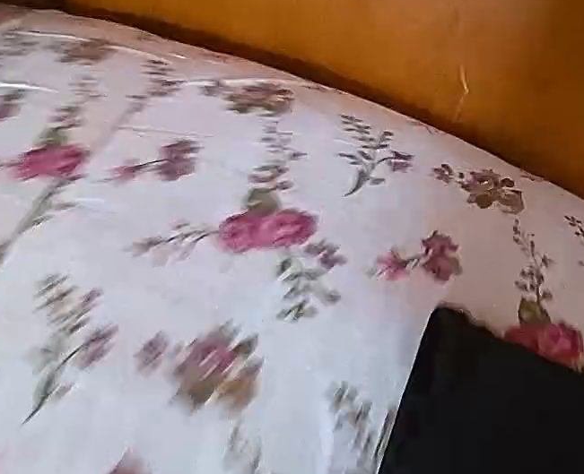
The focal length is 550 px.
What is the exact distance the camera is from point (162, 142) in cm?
20.8

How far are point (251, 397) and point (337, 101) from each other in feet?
0.433

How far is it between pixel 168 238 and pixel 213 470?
0.078 meters

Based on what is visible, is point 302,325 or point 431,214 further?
point 431,214

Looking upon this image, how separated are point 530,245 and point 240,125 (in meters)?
0.121

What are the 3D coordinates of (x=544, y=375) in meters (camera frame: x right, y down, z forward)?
(0.083, 0.045, 0.165)

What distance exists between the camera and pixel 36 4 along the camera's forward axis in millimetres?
294

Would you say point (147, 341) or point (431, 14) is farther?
point (431, 14)

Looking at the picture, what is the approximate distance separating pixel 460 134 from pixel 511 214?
0.189 ft

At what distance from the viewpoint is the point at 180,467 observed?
0.143m

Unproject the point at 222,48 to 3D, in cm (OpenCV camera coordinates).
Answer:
(-4.0, -9.8, 27.6)

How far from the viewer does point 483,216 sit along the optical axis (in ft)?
0.663

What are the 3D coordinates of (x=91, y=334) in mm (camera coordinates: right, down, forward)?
(-64, 27, 164)

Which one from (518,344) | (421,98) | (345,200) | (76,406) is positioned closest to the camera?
(76,406)

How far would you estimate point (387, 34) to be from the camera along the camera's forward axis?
23.1cm

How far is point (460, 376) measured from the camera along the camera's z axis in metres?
0.162

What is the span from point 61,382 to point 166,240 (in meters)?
0.057

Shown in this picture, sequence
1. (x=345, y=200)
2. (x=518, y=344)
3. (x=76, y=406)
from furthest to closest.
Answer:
(x=345, y=200) → (x=518, y=344) → (x=76, y=406)

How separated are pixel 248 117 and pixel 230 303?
0.269 ft

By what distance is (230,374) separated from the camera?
0.524 feet

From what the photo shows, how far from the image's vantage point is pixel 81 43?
0.242 metres

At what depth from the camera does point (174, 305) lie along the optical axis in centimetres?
17.1
